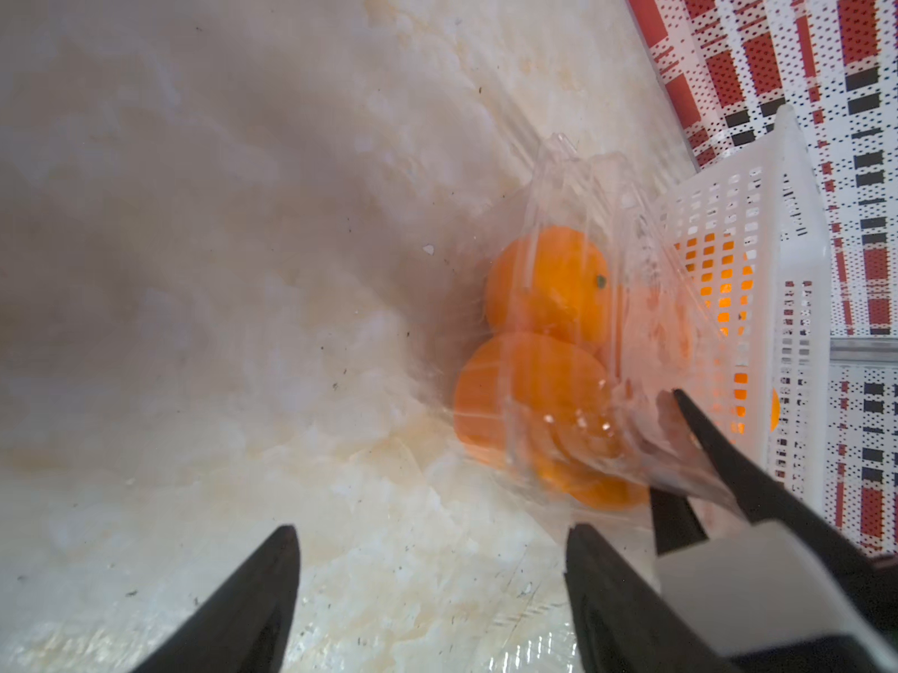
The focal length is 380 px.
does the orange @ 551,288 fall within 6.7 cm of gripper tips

nope

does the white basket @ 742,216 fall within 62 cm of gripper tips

yep

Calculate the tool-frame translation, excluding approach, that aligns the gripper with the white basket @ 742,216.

23.3 cm to the right, then 3.3 cm up

